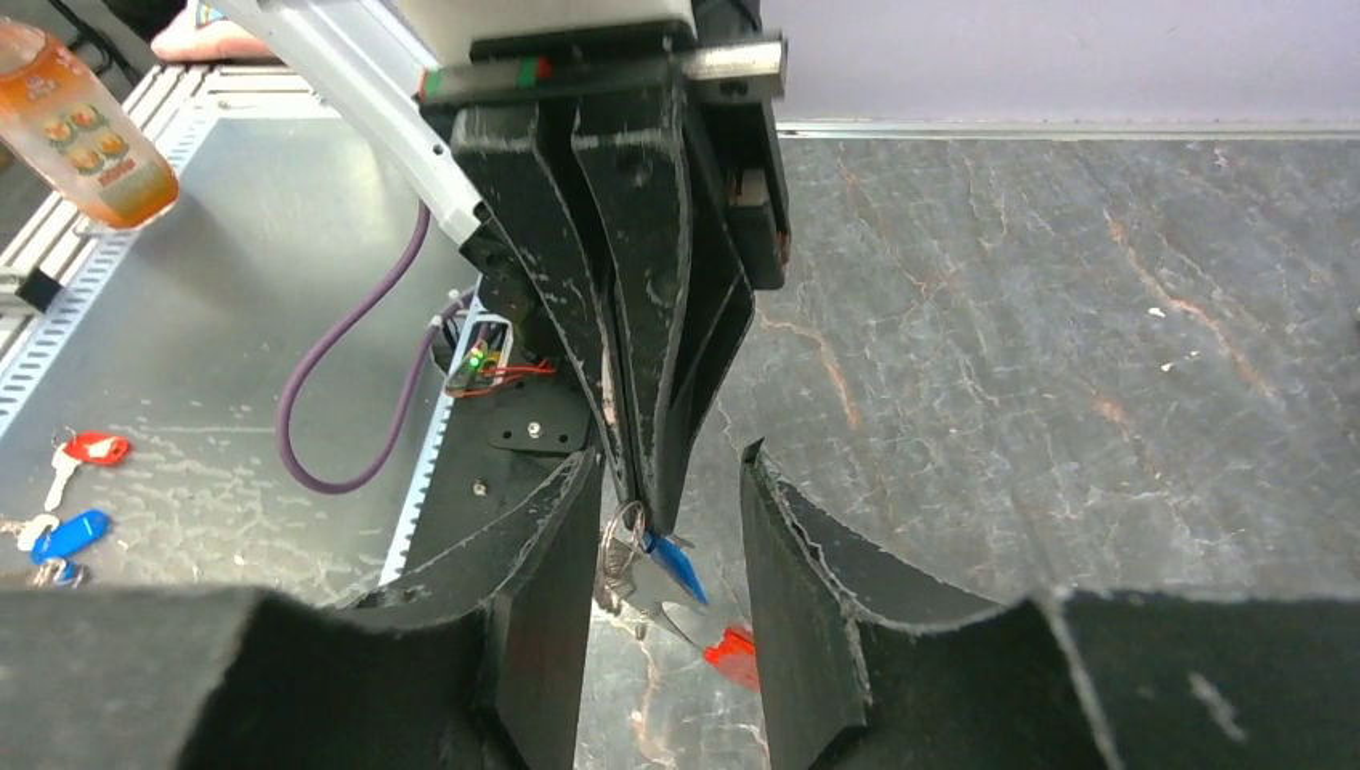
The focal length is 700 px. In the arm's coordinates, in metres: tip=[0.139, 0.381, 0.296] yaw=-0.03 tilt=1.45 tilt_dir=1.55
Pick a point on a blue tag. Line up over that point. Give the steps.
Blue tag: pixel (658, 546)
Going straight down, the gripper lands at: (705, 684)
Error right in the image ≈ -0.008 m
Error up in the image ≈ 0.007 m
Image right, in the arm's axes = (cos(yaw), sin(yaw)) = (cos(-0.03), sin(-0.03)) = (1.000, -0.030)
Image up, in the arm's axes = (-sin(yaw), cos(yaw)) = (0.030, 1.000)
Move = error right * image right + error up * image up = -0.008 * (1.000, -0.030) + 0.007 * (0.030, 1.000) = (-0.008, 0.007) m
Goal = tip + move = (0.139, 0.381) + (-0.008, 0.007) = (0.131, 0.388) m
Length of the move = sqrt((-0.008)^2 + 0.007^2) = 0.011 m
Lined up before the move (within 0.02 m)? 0.011 < 0.02, so yes
